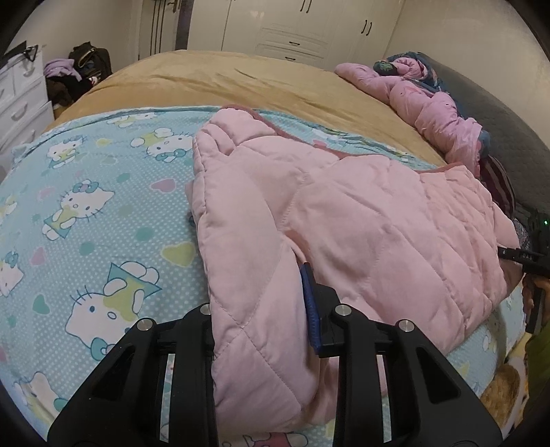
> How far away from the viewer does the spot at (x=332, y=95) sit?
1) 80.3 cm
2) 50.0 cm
1)
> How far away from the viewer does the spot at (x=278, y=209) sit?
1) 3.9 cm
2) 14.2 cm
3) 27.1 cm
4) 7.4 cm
2)
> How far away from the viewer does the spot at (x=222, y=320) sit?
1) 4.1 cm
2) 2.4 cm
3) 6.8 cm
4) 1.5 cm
3)
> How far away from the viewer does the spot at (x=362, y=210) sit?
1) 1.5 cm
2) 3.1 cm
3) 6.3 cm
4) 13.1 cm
4)
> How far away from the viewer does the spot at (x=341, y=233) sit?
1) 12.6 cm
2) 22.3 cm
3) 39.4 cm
1)
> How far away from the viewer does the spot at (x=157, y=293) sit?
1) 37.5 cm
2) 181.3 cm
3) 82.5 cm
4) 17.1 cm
4)
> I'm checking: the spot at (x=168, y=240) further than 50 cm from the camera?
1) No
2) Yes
1)
